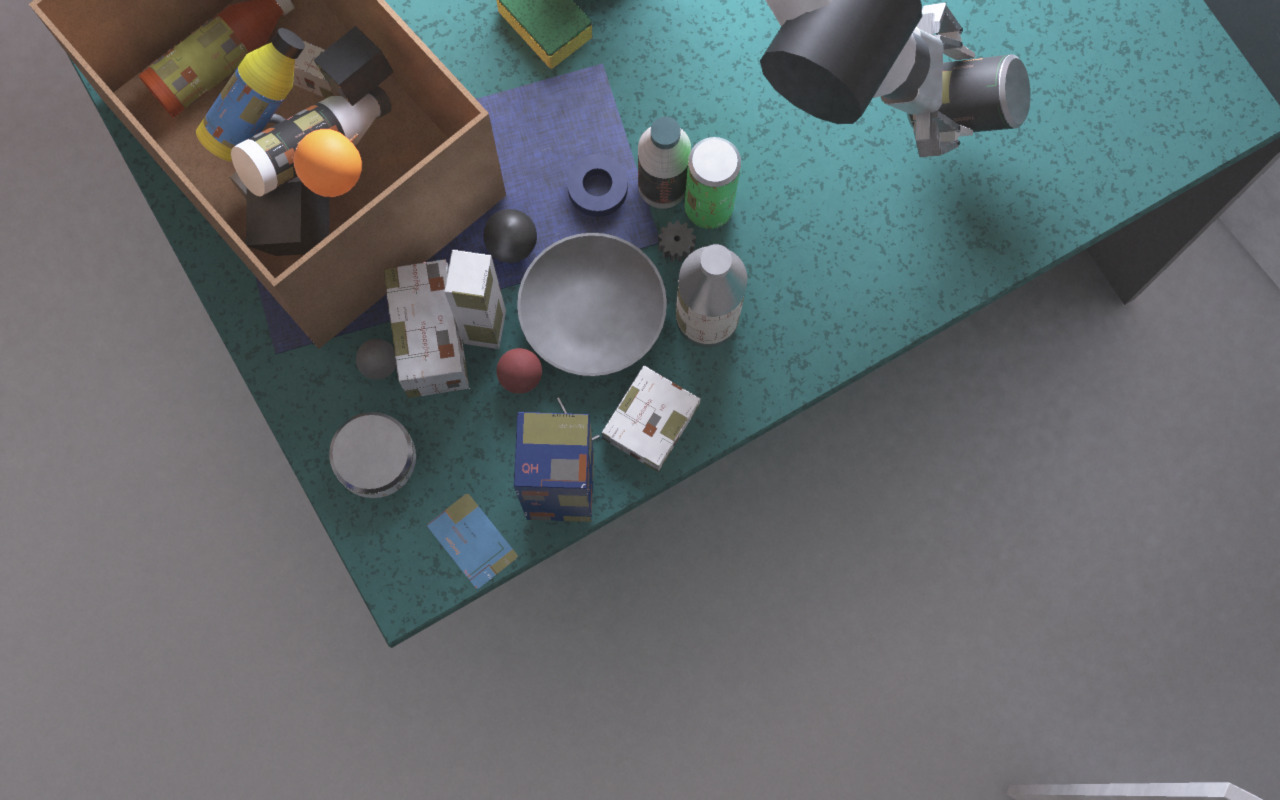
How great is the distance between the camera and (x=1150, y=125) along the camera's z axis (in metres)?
1.785

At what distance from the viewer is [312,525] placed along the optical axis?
233.8cm

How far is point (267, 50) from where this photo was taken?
159.3 centimetres

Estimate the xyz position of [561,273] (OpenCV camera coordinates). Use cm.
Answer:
(-8.3, -13.5, 173.2)

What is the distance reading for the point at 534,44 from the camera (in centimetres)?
178.1

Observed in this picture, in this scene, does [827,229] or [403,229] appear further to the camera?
[827,229]

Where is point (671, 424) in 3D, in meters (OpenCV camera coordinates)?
(0.032, 0.025, 1.676)

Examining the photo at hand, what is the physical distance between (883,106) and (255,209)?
0.684 metres

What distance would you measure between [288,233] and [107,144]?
3.290 feet

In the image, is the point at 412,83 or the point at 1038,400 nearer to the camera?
the point at 412,83

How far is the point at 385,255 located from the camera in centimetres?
164.6

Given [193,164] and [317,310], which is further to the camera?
[193,164]

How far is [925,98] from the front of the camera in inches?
61.20

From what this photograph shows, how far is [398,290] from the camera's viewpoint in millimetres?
1660

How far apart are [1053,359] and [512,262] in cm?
101.1

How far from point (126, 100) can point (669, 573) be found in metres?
0.994

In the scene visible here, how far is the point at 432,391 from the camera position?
1.698 metres
